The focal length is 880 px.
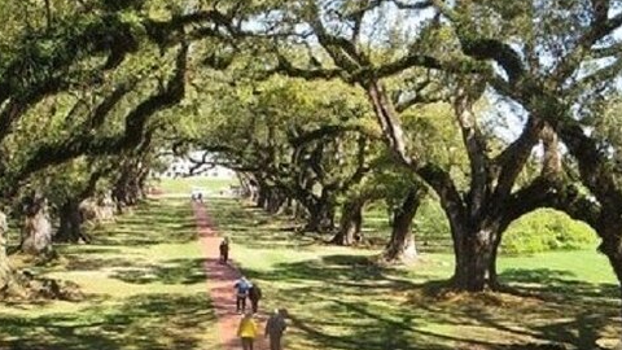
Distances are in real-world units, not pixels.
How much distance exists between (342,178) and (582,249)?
1402cm

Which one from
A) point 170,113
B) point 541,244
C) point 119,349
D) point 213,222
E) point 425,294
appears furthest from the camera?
point 213,222

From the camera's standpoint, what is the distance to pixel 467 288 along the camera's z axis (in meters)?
29.2

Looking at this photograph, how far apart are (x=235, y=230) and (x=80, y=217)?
13122 millimetres

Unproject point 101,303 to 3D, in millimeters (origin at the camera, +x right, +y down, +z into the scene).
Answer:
(-6418, 3957, 26690)

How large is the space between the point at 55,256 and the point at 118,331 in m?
17.1

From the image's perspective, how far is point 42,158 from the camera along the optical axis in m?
20.9

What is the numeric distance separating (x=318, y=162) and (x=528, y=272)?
56.2 ft

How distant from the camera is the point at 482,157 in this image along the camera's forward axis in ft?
96.2

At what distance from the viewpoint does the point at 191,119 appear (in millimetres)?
42245

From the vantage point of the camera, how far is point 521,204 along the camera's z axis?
2819 cm

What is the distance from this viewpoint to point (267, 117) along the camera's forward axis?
165 ft

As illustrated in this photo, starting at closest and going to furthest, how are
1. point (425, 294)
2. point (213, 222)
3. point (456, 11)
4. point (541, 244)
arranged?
point (456, 11) < point (425, 294) < point (541, 244) < point (213, 222)

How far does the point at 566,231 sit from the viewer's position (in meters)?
50.5

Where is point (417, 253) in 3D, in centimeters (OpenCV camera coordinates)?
(524, 388, 4489)

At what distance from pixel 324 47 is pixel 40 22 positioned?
856 cm

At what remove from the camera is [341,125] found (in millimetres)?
40842

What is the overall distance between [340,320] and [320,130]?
18.2 m

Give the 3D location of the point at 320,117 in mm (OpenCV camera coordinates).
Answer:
(426, -2786, 42709)

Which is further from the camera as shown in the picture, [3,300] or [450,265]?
[450,265]

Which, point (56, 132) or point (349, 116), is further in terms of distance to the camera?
point (349, 116)

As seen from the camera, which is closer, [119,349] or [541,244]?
[119,349]

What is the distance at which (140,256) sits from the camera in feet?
136
